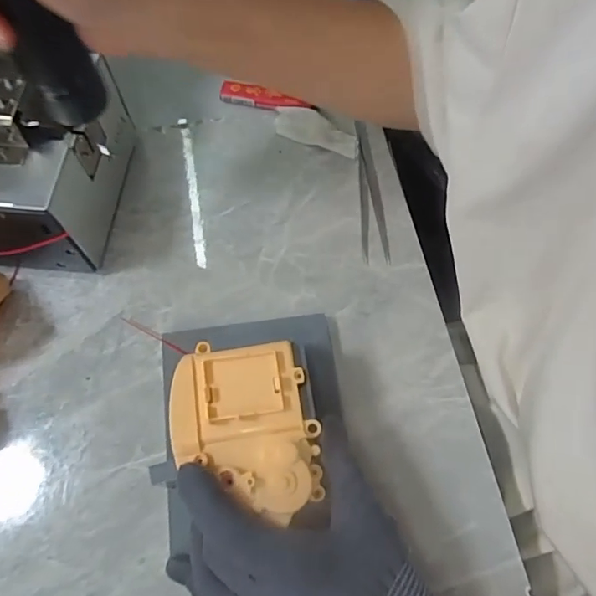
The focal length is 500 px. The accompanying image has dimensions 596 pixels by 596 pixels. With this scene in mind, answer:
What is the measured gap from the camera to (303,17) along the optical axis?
26.1cm

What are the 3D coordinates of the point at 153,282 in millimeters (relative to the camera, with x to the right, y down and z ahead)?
(-102, -11, 355)

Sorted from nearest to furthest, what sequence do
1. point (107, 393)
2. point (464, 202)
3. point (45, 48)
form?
point (45, 48)
point (464, 202)
point (107, 393)

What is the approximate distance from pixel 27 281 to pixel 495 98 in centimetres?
31.8

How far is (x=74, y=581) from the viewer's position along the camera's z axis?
0.927 ft

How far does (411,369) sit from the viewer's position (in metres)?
0.330

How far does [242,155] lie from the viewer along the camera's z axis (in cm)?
39.8

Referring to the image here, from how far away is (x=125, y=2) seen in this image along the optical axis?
202 millimetres

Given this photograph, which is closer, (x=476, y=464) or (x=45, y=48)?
(x=45, y=48)

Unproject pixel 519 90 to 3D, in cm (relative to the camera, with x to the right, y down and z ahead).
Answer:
(10.2, -9.6, 23.1)

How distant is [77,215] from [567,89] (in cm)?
30.4

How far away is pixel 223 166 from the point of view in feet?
1.289

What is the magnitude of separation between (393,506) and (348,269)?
0.158 meters

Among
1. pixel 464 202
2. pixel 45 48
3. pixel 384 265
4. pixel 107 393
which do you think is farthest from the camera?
pixel 384 265

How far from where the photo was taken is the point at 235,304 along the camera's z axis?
345 millimetres

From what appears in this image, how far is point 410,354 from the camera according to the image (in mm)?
334

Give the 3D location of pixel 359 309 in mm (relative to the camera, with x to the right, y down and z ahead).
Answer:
(42, 8, 345)

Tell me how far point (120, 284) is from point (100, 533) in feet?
0.526

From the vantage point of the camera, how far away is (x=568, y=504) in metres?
0.294

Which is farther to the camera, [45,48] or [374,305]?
[374,305]

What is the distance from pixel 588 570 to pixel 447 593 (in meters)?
0.083

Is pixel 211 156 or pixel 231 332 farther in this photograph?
pixel 211 156

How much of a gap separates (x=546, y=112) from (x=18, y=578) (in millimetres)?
370
